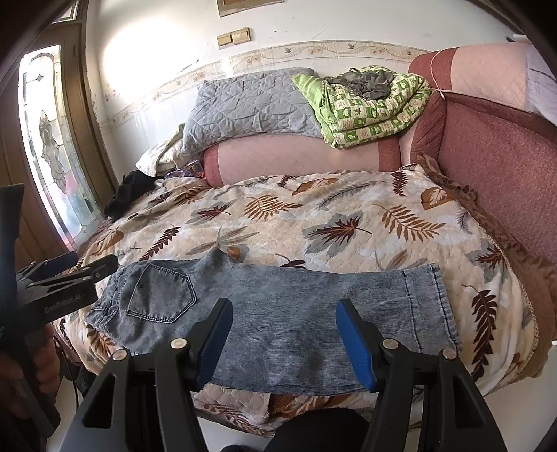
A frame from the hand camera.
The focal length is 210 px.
Q: Does the camera see the point at (220, 99) from a shorter distance than the point at (381, 114)? Return a boolean.
A: false
Q: How far is the point at (304, 113) away from the point at (351, 167), in cm?
A: 25.9
Q: Tell me which of the point at (304, 113) and the point at (327, 389) sits nearer to the lens.
A: point at (327, 389)
Q: If you stretched a string from the point at (242, 278) straight to the point at (381, 114), how long would it be, in cm?
A: 64.2
Q: I'm trying to figure out if the point at (407, 182) or the point at (242, 278) is closer to the camera. Which?
A: point at (242, 278)
Q: Find the distance between the point at (327, 389) and the point at (407, 182). (Unit: cm)
A: 64.8
Q: In this image, is the point at (351, 167) over 40 cm away from the camera? Return a boolean.
A: true
